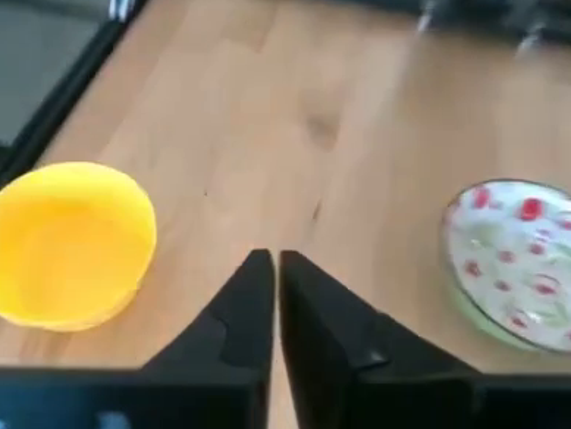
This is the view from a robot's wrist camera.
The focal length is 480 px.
I need to know: is the red-floral bowl @ column 546, row 263 over 0.6 m from the camera?
A: Yes
B: No
=> B
distance from the spot at column 148, row 153 to the red-floral bowl @ column 546, row 263?
A: 0.338 m
B: 1.237 m
C: 2.365 m
D: 0.647 m
=> A
Tell me which of the spot at column 135, row 96 and the spot at column 173, row 15 sits nearer to the lens.
A: the spot at column 135, row 96
B: the spot at column 173, row 15
=> A
How far does the camera sit from the spot at column 364, row 146?
A: 0.991 m
B: 0.111 m
C: 0.230 m
D: 0.477 m
=> D
When you look at this picture and think about how far things are from the camera, which would you say is nearer, the spot at column 248, row 199 or the spot at column 125, row 229?
A: the spot at column 248, row 199
B: the spot at column 125, row 229
=> B
Ranking the spot at column 106, row 257 and the spot at column 148, row 153 by distance from the camera, which comes out farther?
A: the spot at column 106, row 257
B: the spot at column 148, row 153
=> B
Estimate the true distance between the spot at column 173, row 15 and the spot at column 106, row 257.
A: 0.178 m
B: 0.356 m
C: 0.252 m
=> B
Between the spot at column 125, row 229 and the spot at column 135, row 96, how far is it?
A: 0.086 m
B: 0.125 m
C: 0.182 m
D: 0.264 m
=> C
